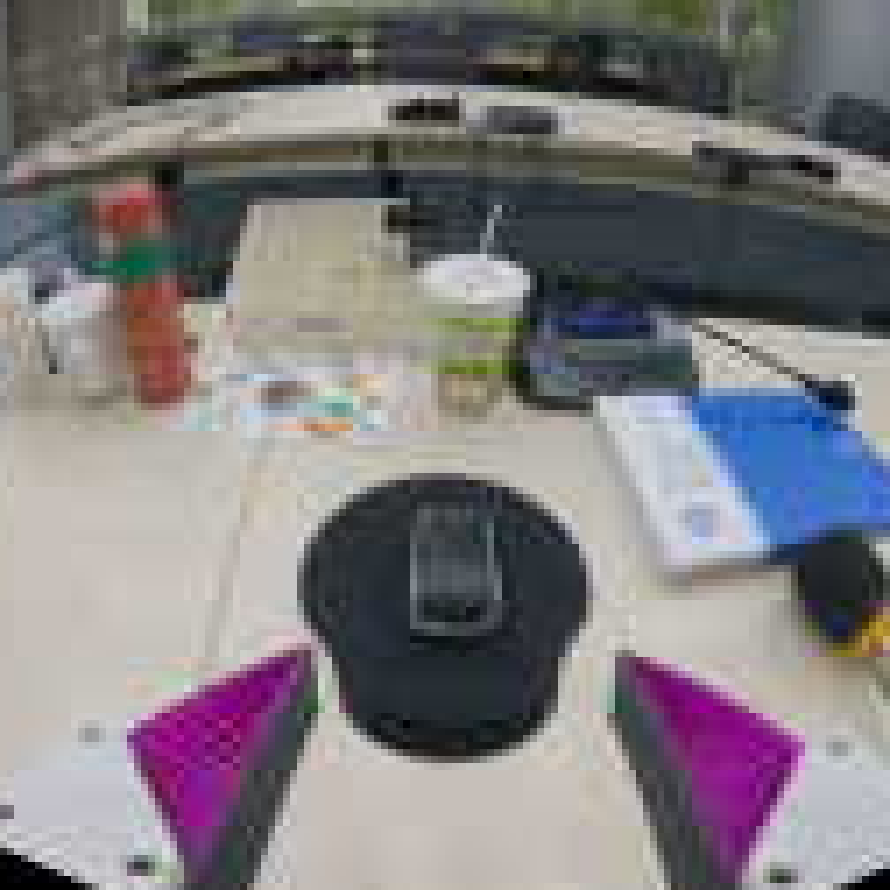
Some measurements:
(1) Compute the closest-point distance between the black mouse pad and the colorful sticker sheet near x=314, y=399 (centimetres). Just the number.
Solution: 7
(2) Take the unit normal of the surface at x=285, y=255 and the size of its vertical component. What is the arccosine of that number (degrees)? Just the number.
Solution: 29
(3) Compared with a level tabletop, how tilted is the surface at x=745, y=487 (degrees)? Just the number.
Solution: 4
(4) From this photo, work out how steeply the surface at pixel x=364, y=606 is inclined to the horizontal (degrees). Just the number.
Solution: 2
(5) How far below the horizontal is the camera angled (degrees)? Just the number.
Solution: 42
